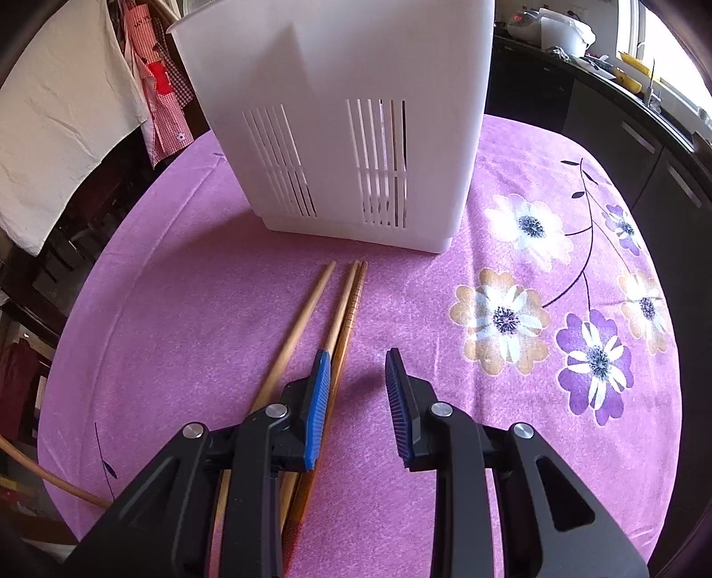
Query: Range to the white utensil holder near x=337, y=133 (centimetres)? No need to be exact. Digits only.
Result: 11
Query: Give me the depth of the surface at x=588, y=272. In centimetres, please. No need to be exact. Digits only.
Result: 14
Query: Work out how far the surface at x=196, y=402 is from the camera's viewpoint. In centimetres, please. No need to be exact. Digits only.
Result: 13
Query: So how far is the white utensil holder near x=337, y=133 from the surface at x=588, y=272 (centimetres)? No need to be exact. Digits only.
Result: 19
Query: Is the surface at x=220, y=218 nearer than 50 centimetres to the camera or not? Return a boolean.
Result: True
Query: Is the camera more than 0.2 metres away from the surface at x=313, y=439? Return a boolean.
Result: False
